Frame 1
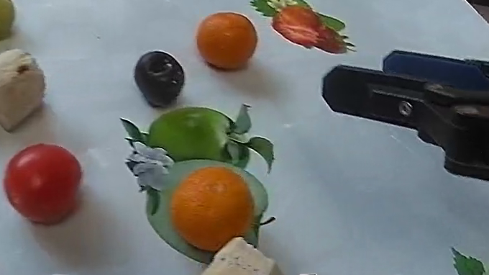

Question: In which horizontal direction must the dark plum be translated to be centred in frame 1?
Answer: right

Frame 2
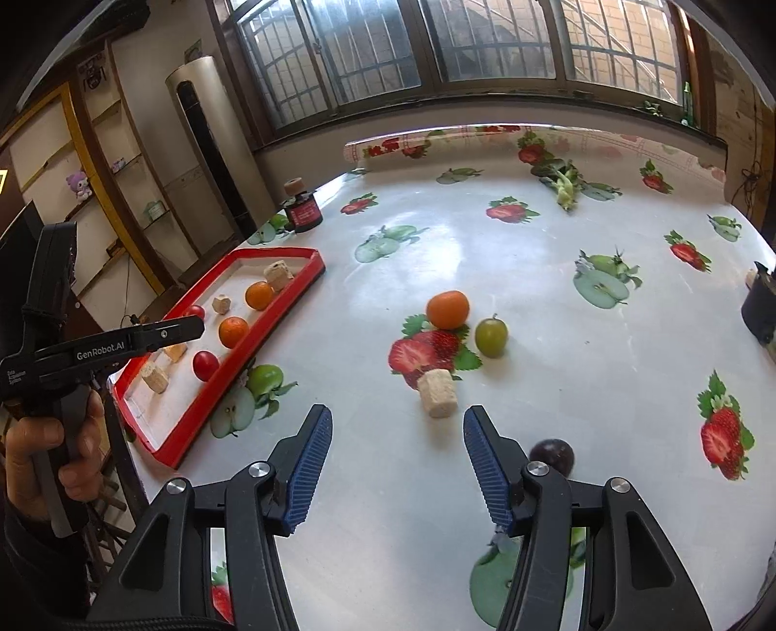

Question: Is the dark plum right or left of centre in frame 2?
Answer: right

